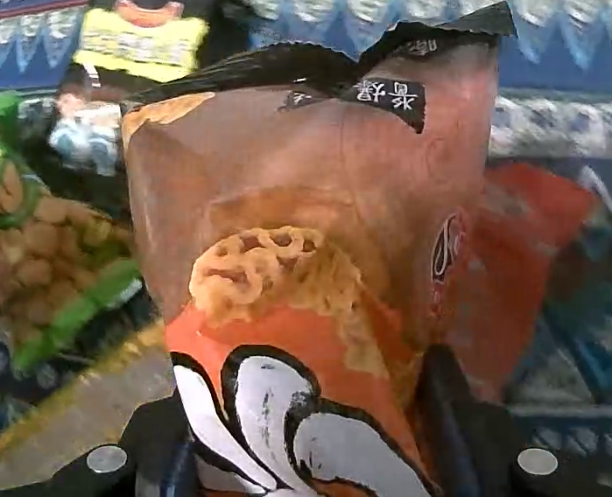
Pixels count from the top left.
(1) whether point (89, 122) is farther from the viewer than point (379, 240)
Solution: yep
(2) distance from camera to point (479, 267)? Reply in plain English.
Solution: 17.5 cm from the camera.
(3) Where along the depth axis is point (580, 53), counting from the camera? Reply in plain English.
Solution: 20.0 cm, roughly.
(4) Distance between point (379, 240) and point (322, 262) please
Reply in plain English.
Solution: Around 1.2 cm.
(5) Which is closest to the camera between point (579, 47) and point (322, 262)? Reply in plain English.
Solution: I'd say point (322, 262).
